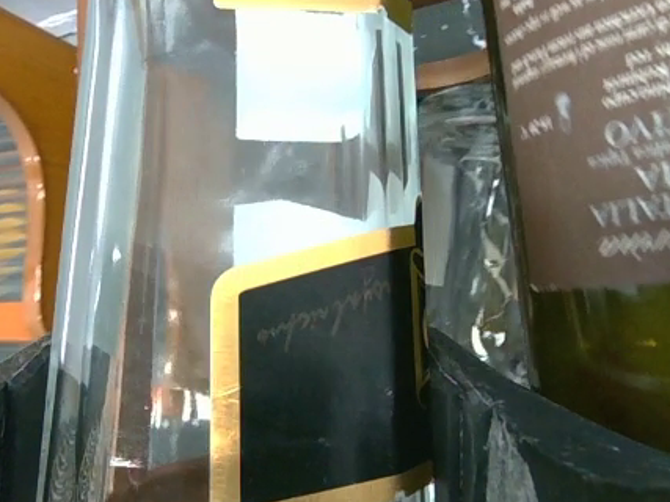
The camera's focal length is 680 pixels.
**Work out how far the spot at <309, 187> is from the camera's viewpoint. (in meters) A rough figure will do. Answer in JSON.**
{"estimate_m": 0.12}

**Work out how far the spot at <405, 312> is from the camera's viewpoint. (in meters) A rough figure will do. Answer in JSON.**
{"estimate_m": 0.12}

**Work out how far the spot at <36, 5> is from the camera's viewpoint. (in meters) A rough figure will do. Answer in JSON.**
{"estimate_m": 0.49}

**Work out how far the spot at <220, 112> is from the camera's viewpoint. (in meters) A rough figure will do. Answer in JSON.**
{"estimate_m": 0.12}

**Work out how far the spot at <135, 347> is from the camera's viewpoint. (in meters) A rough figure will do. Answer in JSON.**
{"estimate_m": 0.11}

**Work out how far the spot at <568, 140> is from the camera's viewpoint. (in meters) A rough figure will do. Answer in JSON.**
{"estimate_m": 0.11}

